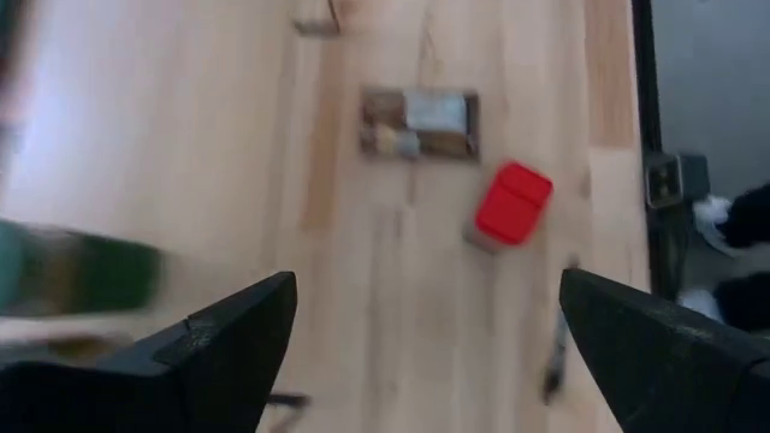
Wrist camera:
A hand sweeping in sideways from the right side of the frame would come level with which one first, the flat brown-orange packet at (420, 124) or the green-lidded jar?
The flat brown-orange packet
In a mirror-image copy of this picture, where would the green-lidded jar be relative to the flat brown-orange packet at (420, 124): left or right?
Right
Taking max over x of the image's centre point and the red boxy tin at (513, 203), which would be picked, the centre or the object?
The object
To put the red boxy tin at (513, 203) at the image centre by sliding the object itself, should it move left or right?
Left
